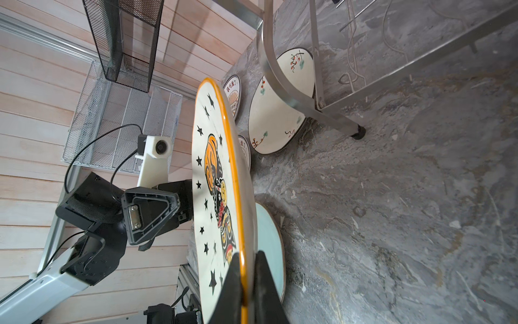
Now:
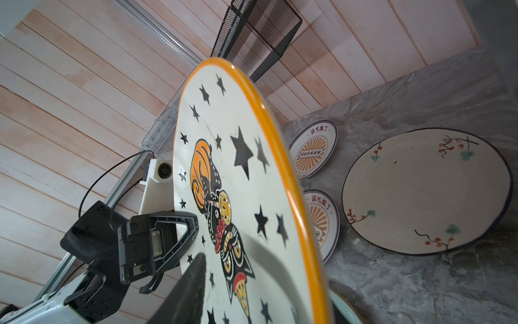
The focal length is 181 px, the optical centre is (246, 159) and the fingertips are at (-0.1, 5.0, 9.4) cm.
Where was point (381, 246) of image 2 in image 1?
[269, 153]
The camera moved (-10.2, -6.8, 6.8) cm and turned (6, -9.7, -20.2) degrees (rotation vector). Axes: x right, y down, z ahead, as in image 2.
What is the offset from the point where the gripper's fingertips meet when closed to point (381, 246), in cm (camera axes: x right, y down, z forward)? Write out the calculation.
In image 1: (269, 153)
Lens distortion: small
Corrected for the turn = (269, 153) rotated by (-6, 9.7, 20.2) degrees = (298, 186)
Disparity in x = 298 - 381 = -83 px
Pixels from centre = 298 - 246 = 52 px
Depth = (focal length × move right - pixels from centre × move ahead) / disparity = (181 × (-10.2) - 52 × 6.8) / (-83) = (-1846.2 - 353.6) / (-83) = -2199.8 / (-83) = 26.5 cm
Right of the camera ≈ 19.9 cm
Down from the camera ≈ 11.9 cm
From the fingertips = (right, down, depth) - fingertips = (19.9, 11.9, 26.5) - (-0.1, 5.0, 9.4) = (20.0, 6.9, 17.1) cm
Between the fingers? no
